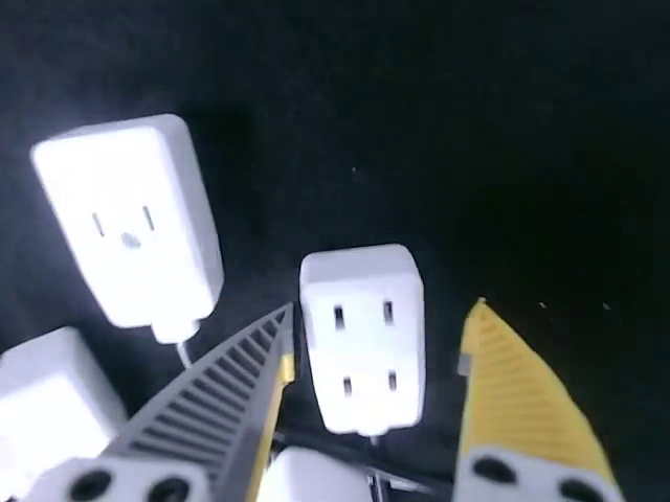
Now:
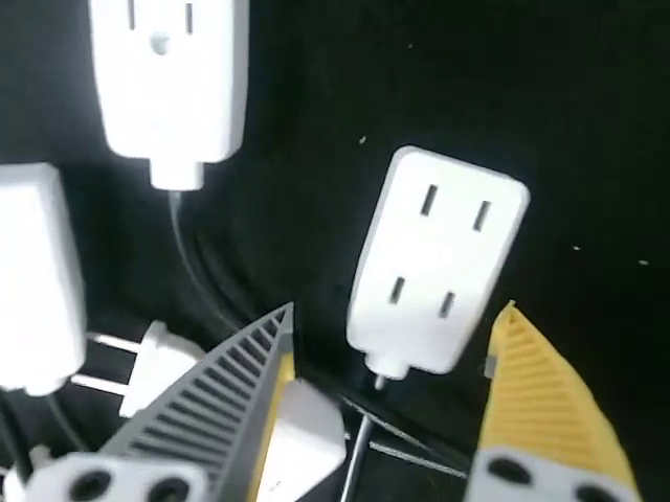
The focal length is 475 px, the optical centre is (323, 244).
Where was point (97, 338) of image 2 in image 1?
hidden
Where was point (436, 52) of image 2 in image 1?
[377, 172]
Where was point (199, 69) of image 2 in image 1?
[169, 253]
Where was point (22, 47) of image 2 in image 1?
[12, 238]
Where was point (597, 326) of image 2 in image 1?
[574, 368]
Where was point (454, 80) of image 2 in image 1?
[399, 192]
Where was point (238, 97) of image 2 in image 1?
[209, 259]
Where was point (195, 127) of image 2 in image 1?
[178, 297]
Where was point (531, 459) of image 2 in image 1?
on the gripper
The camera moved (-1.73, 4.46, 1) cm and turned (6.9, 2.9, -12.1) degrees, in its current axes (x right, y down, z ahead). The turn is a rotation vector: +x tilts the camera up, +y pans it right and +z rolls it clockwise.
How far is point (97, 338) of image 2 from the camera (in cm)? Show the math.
Match in image 1: hidden, so can't triangulate
Estimated depth ≈ 13.4 cm
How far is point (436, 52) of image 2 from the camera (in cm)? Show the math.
Match in image 1: (377, 172)
Lens distortion: small
Corrected for the turn = (377, 172) rotated by (-6.9, -2.9, 12.1) degrees = (360, 240)
Parallax in y = 240 − 52 = 188 px
Pixels from centre = 240 − 244 = -4 px
Depth = (focal length × move down − pixels from centre × move ahead) / parallax = (475 × 4.46 − (-4) × 1) / 188 = (2118.5 − (-4)) / 188 = 2122.5 / 188 = 11.3 cm
